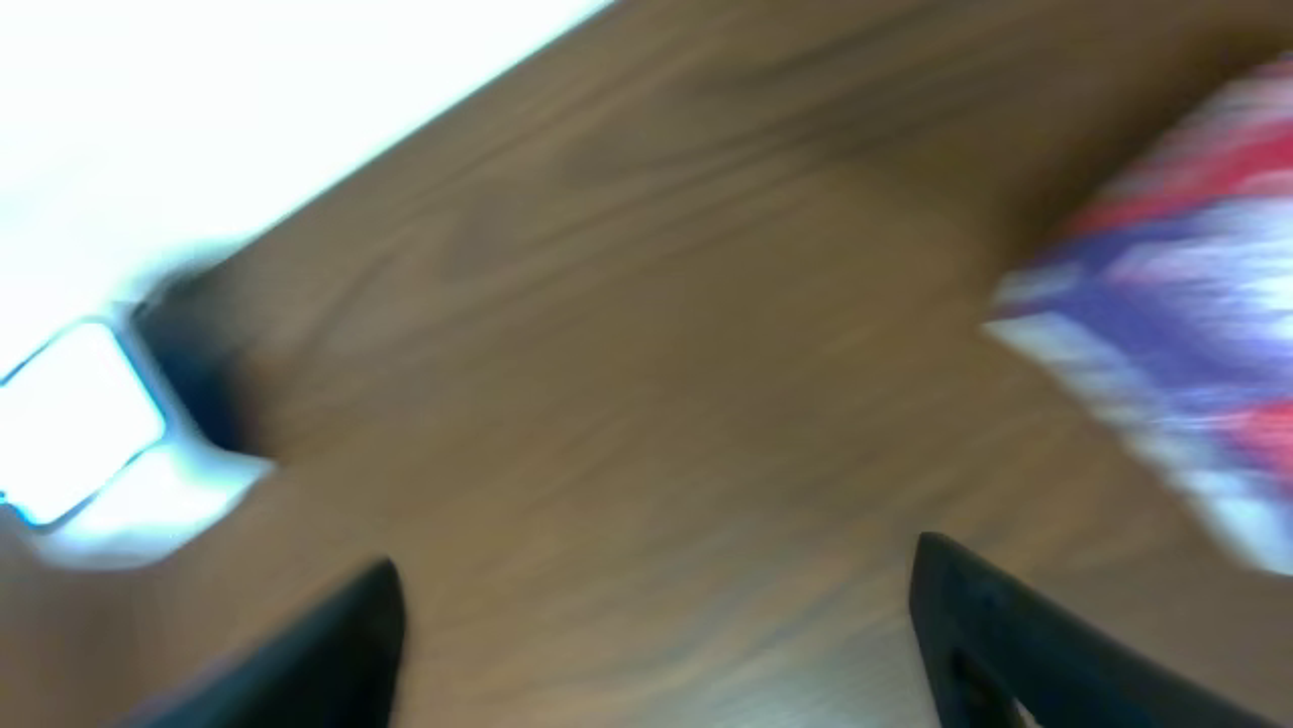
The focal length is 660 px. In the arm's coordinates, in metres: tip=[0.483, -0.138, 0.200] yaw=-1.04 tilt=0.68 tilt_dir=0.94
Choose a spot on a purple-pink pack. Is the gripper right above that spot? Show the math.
Purple-pink pack: pixel (1146, 312)
Going straight down, the gripper lands at: (785, 524)
Error right in the picture ≈ 0.124 m
Error up in the picture ≈ 0.073 m
Picture right, in the arm's axes = (cos(yaw), sin(yaw)) = (cos(-1.04), sin(-1.04)) = (0.506, -0.862)
Picture up, in the arm's axes = (-sin(yaw), cos(yaw)) = (0.862, 0.506)
Move = error right · picture right + error up · picture up = 0.124 · (0.506, -0.862) + 0.073 · (0.862, 0.506) = (0.126, -0.070) m
Target = tip + move = (0.483, -0.138) + (0.126, -0.070) = (0.609, -0.208) m
Distance to move = √(0.126² + (-0.070)²) = 0.144 m
Lined up (within 0.02 m)? 0.144 ≥ 0.02, so no
